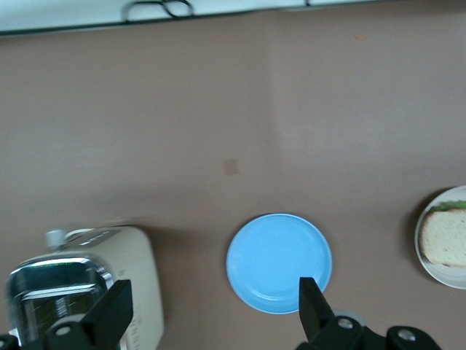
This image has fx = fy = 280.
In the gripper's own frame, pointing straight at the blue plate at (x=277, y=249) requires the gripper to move down.
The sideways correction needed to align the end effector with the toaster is 23.7 cm left.
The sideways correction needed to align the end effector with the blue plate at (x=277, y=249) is 9.3 cm right.
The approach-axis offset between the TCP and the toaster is 20.8 cm.
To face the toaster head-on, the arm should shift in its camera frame down.
